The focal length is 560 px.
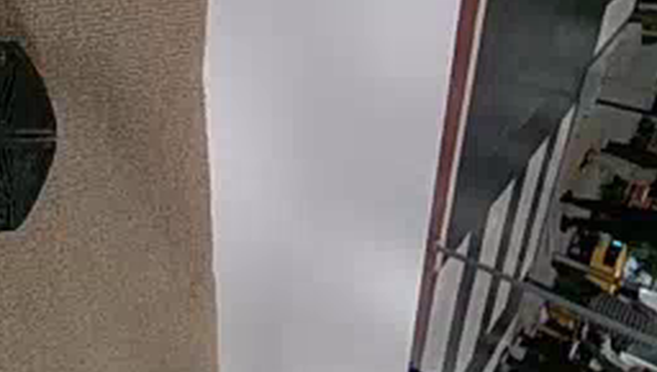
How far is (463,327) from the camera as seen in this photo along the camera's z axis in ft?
16.494

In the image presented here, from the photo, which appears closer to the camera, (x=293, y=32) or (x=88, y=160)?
(x=88, y=160)

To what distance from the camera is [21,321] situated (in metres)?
0.216

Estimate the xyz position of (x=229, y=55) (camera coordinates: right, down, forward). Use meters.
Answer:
(-0.052, -0.069, 0.286)

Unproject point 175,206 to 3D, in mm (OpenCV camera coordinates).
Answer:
(-75, 10, 267)

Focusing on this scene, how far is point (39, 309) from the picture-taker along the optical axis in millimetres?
221

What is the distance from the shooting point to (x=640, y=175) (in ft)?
22.890

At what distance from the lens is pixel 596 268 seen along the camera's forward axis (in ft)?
25.214

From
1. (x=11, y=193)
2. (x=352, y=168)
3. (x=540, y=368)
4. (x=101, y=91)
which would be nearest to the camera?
(x=11, y=193)

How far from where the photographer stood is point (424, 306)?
151.70 inches

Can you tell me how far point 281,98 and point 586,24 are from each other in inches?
223.98

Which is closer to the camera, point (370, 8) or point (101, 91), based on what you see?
point (101, 91)

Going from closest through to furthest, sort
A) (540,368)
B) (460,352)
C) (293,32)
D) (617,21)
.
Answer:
(293,32), (460,352), (617,21), (540,368)

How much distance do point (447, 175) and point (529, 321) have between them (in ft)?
16.201

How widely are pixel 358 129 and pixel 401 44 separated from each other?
3.12 inches

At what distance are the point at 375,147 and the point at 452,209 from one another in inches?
133.37

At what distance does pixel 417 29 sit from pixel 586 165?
7237 millimetres

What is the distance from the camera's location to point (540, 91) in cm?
468.8

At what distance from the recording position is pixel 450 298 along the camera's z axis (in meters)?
4.367

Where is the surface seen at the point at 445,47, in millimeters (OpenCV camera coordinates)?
(108, -131, 535)

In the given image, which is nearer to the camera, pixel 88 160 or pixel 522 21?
pixel 88 160

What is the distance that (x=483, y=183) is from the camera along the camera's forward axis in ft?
13.778

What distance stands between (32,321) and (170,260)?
74 millimetres
